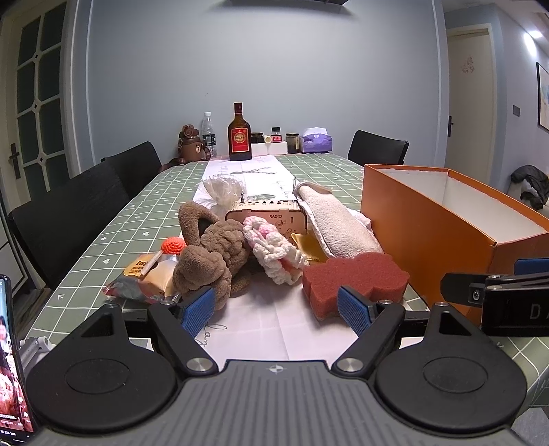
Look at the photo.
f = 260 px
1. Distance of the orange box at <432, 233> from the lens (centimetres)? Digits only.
25.6
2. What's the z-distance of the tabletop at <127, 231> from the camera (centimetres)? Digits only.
46.9
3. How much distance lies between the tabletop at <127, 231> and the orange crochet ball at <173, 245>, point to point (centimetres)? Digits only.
22.1
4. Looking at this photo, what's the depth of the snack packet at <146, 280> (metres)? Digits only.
0.258
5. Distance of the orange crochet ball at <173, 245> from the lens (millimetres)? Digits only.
329
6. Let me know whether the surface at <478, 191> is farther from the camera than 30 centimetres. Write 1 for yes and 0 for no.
1
